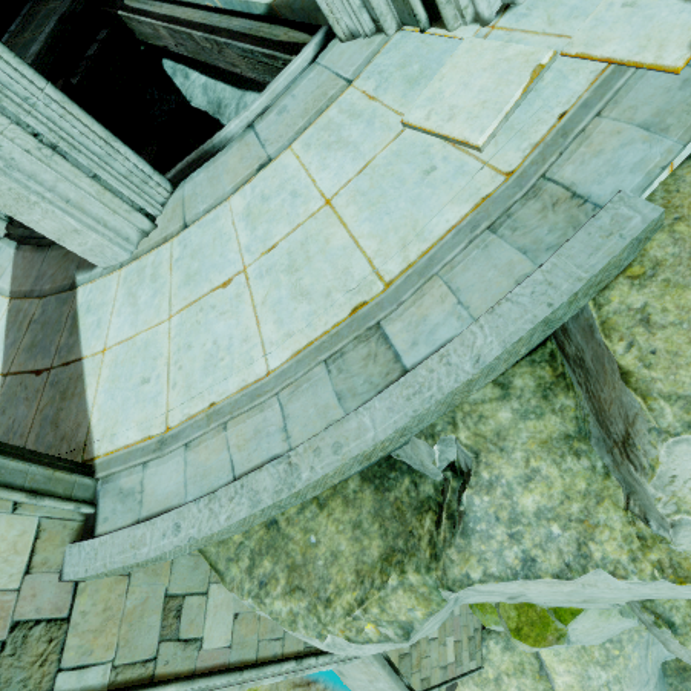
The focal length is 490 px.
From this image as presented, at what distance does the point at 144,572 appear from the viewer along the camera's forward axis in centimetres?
417

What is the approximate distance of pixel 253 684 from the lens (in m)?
4.96

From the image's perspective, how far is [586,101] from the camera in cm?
296

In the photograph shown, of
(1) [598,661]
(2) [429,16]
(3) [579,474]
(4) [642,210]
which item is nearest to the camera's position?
(4) [642,210]

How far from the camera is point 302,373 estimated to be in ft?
10.8

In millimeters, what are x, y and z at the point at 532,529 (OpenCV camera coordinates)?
(1144, 1126, 2836)

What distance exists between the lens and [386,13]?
13.8 feet

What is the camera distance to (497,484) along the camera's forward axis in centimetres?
296

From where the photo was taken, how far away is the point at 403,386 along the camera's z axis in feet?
8.91

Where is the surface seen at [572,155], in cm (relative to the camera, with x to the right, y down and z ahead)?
(135, -111, 286)

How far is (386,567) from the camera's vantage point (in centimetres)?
326

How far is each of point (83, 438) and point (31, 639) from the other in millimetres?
1524

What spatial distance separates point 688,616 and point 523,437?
1838 mm

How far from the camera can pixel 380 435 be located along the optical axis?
2665 mm

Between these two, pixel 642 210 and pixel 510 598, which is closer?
pixel 642 210

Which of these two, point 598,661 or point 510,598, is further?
point 598,661

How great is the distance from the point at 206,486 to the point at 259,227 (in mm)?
2127

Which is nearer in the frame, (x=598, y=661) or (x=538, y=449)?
(x=538, y=449)

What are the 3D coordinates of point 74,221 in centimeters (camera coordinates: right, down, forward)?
(-242, -110, 474)

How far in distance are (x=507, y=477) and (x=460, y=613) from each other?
8.33 metres

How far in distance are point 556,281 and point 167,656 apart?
430cm

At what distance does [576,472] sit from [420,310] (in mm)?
1353

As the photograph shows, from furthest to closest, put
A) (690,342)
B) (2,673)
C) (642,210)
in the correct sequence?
(2,673) → (642,210) → (690,342)
